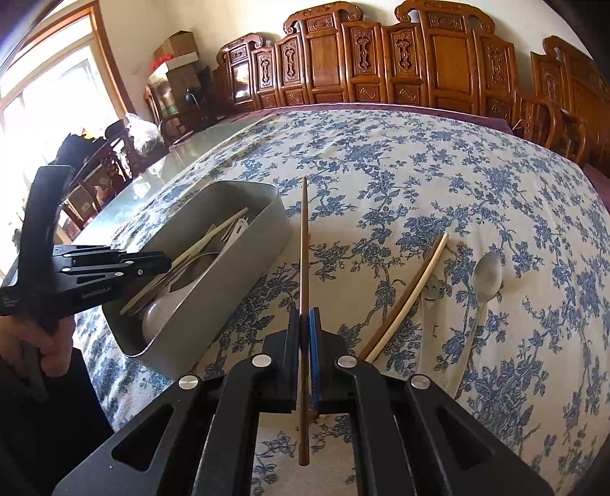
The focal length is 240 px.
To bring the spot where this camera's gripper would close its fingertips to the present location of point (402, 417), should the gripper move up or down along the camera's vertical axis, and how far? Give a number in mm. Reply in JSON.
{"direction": "down", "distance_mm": 18}

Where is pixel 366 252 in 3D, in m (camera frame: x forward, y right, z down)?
(0.214, 0.059, -0.005)

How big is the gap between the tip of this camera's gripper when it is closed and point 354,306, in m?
0.07

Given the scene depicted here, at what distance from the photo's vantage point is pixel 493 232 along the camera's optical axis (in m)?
0.19

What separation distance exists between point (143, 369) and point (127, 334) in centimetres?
3.9

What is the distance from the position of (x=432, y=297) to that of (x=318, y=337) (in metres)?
0.12

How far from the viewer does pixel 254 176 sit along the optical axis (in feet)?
1.24

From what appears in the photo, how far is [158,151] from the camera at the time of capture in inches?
57.85

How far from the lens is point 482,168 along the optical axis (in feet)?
0.89

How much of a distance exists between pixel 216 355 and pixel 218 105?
209.6cm

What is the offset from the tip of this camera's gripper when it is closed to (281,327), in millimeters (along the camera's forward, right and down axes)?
(55, -19, 20)

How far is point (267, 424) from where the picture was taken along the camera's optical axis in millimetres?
132

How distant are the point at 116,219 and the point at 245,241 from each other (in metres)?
0.53

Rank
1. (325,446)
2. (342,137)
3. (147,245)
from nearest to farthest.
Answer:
(325,446) → (147,245) → (342,137)

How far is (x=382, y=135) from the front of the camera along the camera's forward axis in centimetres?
39.7

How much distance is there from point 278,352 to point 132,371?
0.21 metres

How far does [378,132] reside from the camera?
0.41m

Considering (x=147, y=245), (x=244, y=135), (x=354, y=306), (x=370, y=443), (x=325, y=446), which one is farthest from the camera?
(x=244, y=135)

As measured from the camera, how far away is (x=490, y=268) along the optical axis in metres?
0.16

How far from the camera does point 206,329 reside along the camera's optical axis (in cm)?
17.5

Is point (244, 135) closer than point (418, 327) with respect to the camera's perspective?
No

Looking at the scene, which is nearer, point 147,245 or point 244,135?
point 147,245

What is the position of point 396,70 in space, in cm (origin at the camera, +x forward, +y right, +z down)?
(83.7, 46.8, -95.0)

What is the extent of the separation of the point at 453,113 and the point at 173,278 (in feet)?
3.93

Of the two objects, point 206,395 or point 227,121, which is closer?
point 206,395

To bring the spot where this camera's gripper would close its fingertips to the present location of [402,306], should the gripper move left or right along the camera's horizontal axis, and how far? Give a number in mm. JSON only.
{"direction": "right", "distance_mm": 77}

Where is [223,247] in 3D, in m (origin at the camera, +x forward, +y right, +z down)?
(0.262, -0.093, -0.011)
